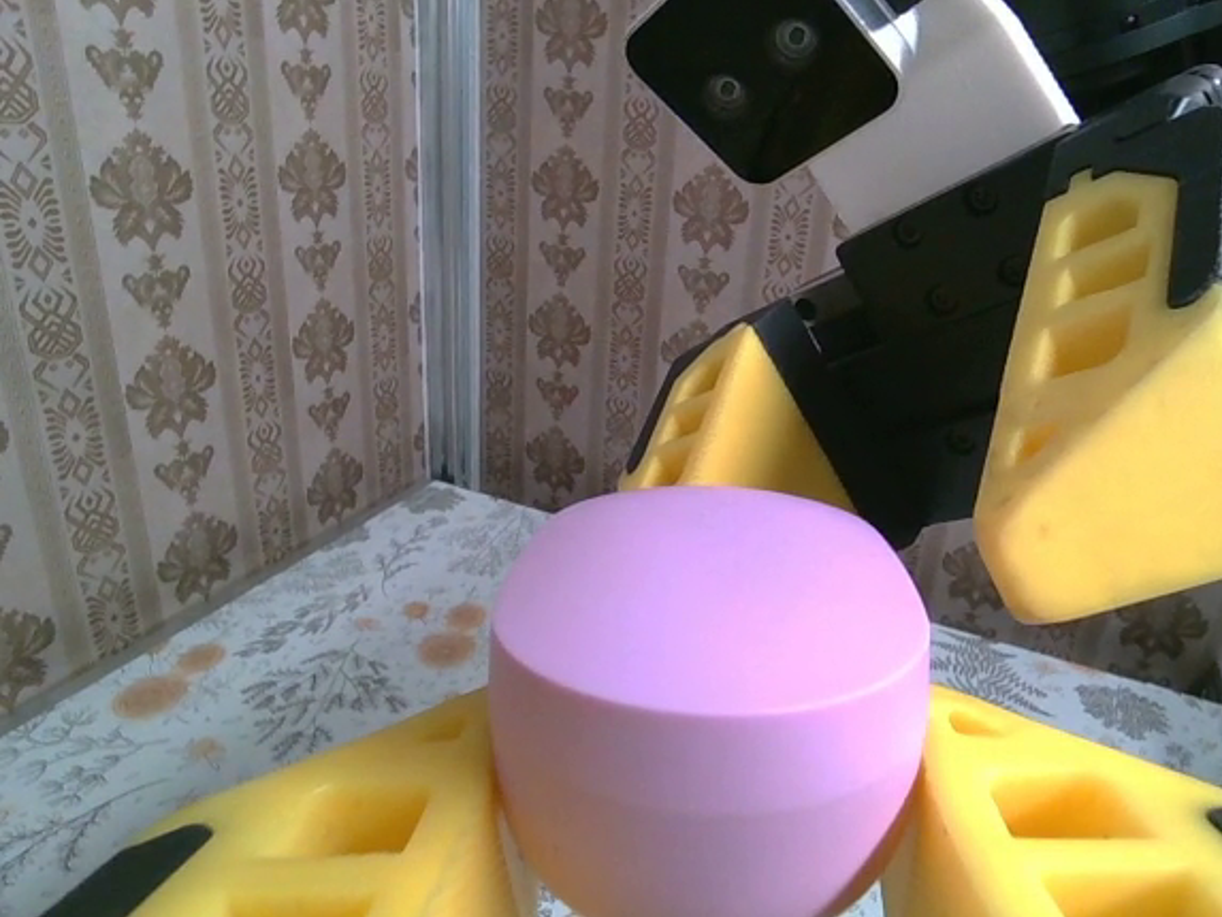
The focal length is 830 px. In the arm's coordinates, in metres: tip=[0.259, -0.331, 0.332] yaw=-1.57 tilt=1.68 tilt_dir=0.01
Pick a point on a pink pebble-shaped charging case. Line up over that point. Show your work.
Pink pebble-shaped charging case: pixel (709, 683)
Where the gripper would land: (705, 727)
Gap right in the picture ~ -0.002 m
Gap up in the picture ~ -0.025 m, ignoring height (the point only appears above the landing spot because of the viewpoint)
Picture right, in the arm's axes = (cos(yaw), sin(yaw)) = (cos(-1.57), sin(-1.57)) = (0.001, -1.000)
Picture up, in the arm's axes = (-sin(yaw), cos(yaw)) = (1.000, 0.001)
Move = gap right * picture right + gap up * picture up = -0.002 * (0.001, -1.000) + (-0.025) * (1.000, 0.001) = (-0.025, 0.002) m
New position = tip + move = (0.259, -0.331) + (-0.025, 0.002) = (0.234, -0.329) m
Length of the move = sqrt((-0.025)**2 + 0.002**2) = 0.025 m
Lined up to begin with (within 0.02 m)? 0.025 >= 0.02, so no
